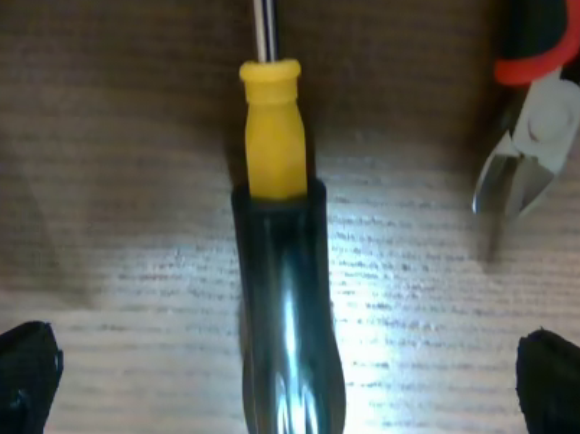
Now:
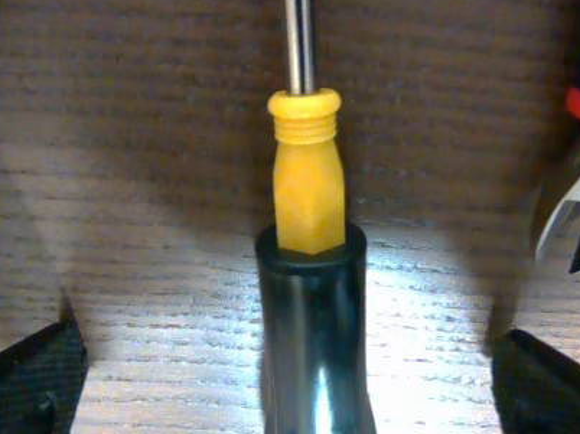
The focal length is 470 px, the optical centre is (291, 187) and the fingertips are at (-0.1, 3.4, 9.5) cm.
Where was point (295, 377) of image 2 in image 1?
[265, 314]
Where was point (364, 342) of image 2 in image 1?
[327, 285]
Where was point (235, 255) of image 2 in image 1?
[215, 211]
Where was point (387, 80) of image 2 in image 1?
[342, 53]
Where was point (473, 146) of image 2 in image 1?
[419, 110]
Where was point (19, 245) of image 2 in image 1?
[22, 205]
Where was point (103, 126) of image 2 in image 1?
[96, 96]
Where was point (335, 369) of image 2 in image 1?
[300, 303]
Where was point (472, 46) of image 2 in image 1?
[413, 24]
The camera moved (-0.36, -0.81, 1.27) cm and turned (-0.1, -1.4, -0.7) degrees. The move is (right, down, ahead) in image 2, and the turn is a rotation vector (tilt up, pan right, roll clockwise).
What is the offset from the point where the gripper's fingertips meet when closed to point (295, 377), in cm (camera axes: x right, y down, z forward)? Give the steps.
Match in image 1: (265, 314)
Lens distortion: small
Corrected for the turn = (265, 314) rotated by (0.1, 1.4, 0.7) degrees = (275, 313)
Disparity in y = 313 - 377 = -64 px
Pixels from centre = 313 - 187 = 126 px
Depth = (focal length * move down - pixels from centre * move ahead) / disparity = (470 * (-0.81) - 126 * 1.27) / (-64) = (-380.7 - 160.02) / (-64) = -540.72 / (-64) = 8.4 cm
Right of the camera = (x - centre x) * depth / focal length = (295 - 291) * 8.4 / 470 = 0.1 cm
Down from the camera = (y - centre y) * depth / focal length = (377 - 187) * 8.4 / 470 = 3.4 cm
Offset = (right, down, depth) - fingertips = (0.1, 3.4, 8.4) - (-0.1, 3.4, 9.5) = (0.2, 0.0, -1.1) cm
Would the fingertips close on that exact spot? yes
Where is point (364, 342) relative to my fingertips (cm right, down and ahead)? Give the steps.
Match in image 1: (327, 285)
Lens distortion: small
Corrected for the turn = (327, 285) rotated by (0.1, 1.4, 0.7) degrees = (337, 285)
Disparity in y = 285 - 342 = -57 px
Pixels from centre = 285 - 187 = 98 px
Depth = (focal length * move down - pixels from centre * move ahead) / disparity = (470 * (-0.81) - 98 * 1.27) / (-57) = (-380.7 - 124.46) / (-57) = -505.16 / (-57) = 8.9 cm
Right of the camera = (x - centre x) * depth / focal length = (364 - 291) * 8.9 / 470 = 1.4 cm
Down from the camera = (y - centre y) * depth / focal length = (342 - 187) * 8.9 / 470 = 2.9 cm
Offset = (right, down, depth) - fingertips = (1.4, 2.9, 8.9) - (-0.1, 3.4, 9.5) = (1.5, -0.5, -0.6) cm
Would the fingertips close on that exact spot? yes
